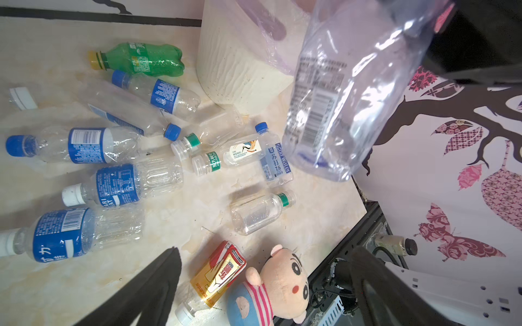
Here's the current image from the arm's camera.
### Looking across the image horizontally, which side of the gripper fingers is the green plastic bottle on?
left

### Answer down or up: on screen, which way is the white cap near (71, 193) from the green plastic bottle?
down

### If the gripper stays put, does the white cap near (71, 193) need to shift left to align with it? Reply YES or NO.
NO

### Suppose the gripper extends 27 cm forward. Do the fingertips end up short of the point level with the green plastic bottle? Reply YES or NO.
YES

